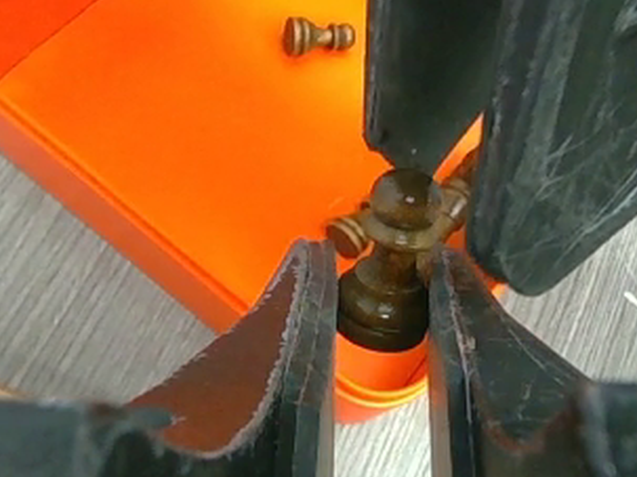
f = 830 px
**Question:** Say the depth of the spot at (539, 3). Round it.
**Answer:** It's roughly 3 in from the lens.

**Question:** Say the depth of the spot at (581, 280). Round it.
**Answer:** It's roughly 13 in from the lens.

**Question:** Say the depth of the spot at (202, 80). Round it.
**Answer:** It's roughly 13 in from the lens.

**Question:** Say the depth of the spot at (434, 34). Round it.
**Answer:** It's roughly 5 in from the lens.

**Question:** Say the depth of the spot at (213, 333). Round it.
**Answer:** It's roughly 12 in from the lens.

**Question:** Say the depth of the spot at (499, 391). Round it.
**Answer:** It's roughly 3 in from the lens.

